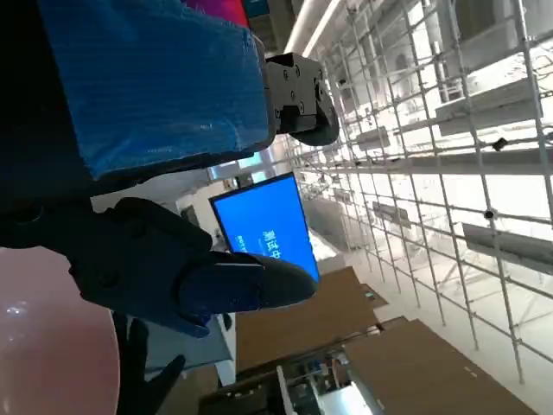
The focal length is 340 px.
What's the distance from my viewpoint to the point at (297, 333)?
356.5 centimeters
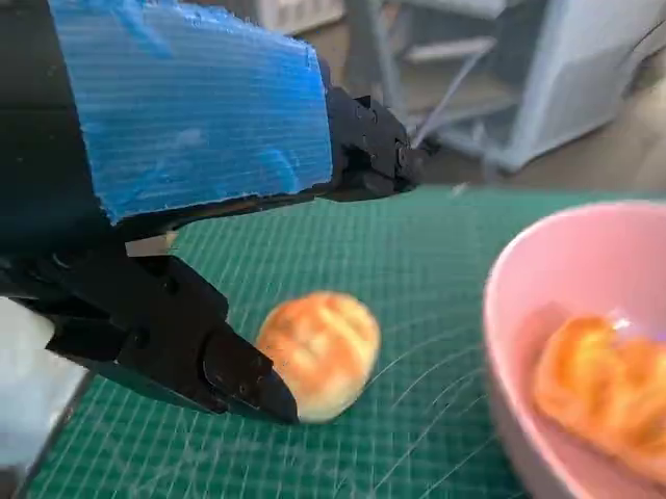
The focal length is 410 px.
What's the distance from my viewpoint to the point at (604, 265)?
23.5 centimeters
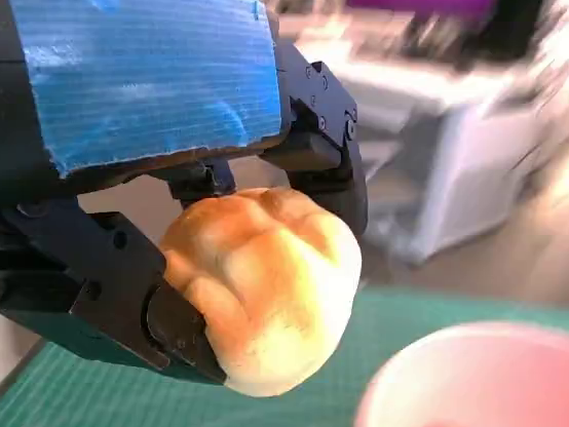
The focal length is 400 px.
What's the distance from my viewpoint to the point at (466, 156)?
133.9 centimeters
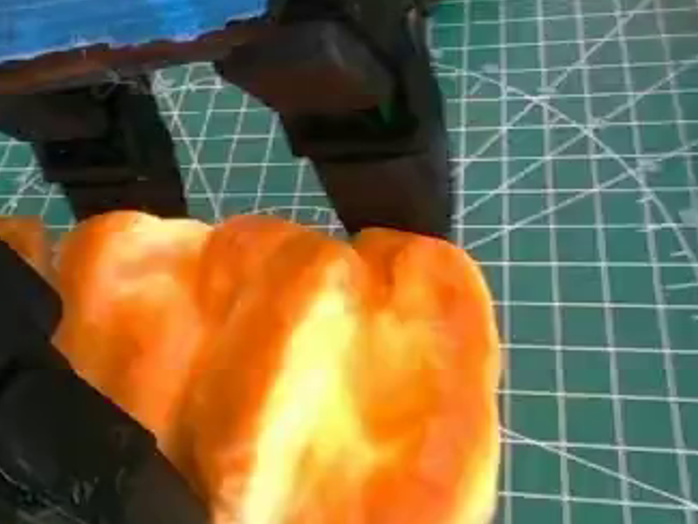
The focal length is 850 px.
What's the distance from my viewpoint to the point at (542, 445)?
16.0 centimeters
